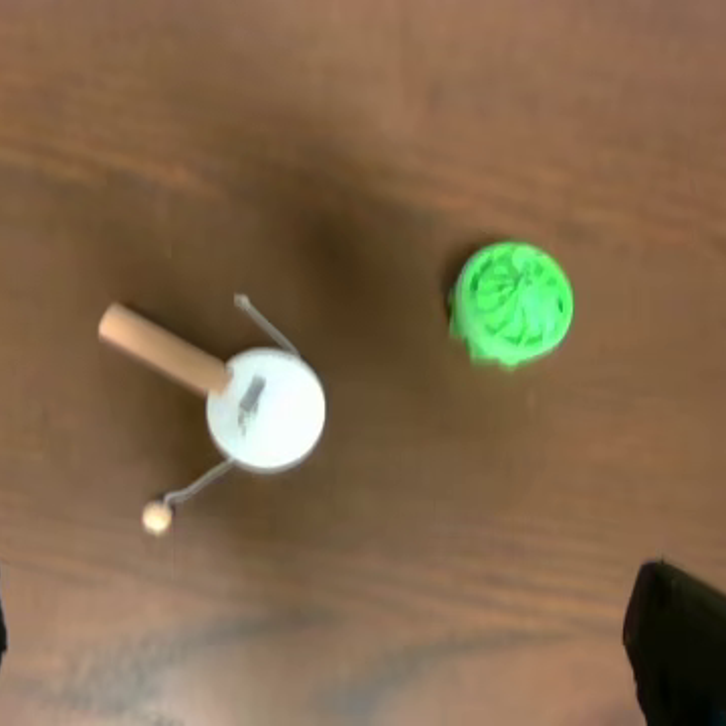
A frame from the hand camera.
the green spoked wheel toy at (513, 295) width, estimated (cm):
5.1
range the small white drum toy at (263, 390) to the green spoked wheel toy at (513, 295) (cm):
11.4
the small white drum toy at (263, 390) z-depth (cm):
27.8
